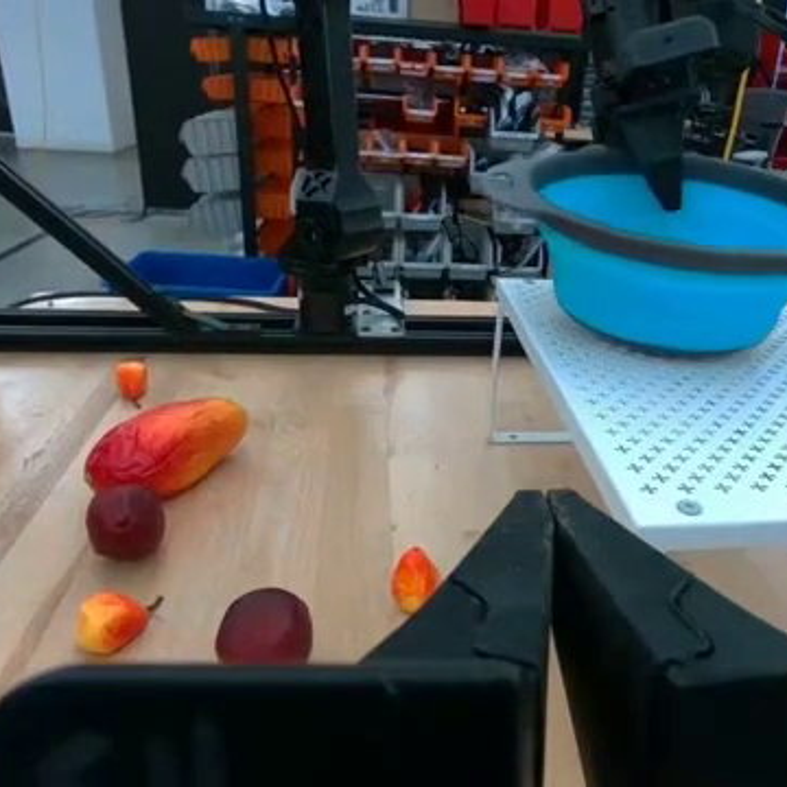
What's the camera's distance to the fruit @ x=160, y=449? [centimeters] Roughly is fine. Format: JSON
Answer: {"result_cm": 47}
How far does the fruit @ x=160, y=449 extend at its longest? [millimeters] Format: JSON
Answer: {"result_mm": 117}
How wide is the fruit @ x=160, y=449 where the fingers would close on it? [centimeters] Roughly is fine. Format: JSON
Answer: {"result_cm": 6}
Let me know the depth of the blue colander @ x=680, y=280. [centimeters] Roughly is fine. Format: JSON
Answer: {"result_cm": 38}
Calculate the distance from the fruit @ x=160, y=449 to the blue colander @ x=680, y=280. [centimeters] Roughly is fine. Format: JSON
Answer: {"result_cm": 35}
